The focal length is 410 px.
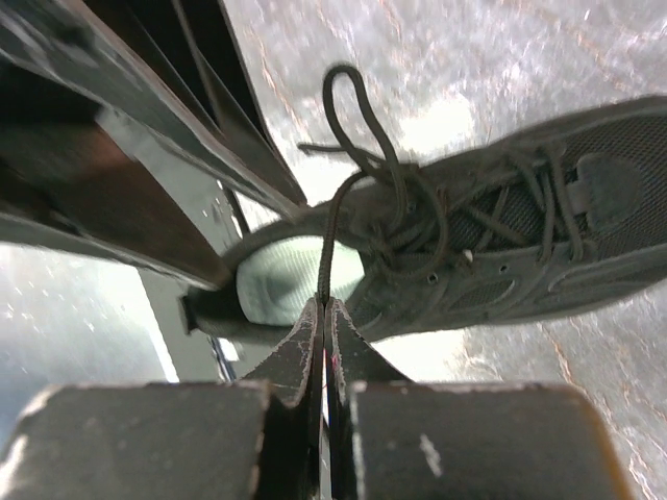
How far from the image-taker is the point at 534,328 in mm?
243

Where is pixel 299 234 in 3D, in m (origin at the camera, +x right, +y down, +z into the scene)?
(-0.016, -0.008, 0.200)

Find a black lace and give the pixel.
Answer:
[327, 246]

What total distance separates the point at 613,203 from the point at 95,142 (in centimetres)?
20.2

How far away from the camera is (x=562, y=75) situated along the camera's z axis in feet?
0.75

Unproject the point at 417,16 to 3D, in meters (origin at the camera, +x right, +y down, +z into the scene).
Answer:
(0.055, -0.150, 0.258)

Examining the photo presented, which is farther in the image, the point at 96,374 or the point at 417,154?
the point at 96,374

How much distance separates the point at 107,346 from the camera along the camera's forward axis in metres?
0.38

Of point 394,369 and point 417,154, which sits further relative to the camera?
point 417,154

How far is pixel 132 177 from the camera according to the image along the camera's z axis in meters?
0.15

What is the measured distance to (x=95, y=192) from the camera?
13.6cm

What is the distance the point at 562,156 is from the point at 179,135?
0.15 meters

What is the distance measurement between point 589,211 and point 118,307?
1.229ft

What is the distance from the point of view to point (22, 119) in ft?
0.42

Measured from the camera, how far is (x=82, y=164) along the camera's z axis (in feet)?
0.46

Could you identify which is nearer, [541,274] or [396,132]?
[541,274]

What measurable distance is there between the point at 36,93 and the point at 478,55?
228mm

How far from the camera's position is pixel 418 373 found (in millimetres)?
272
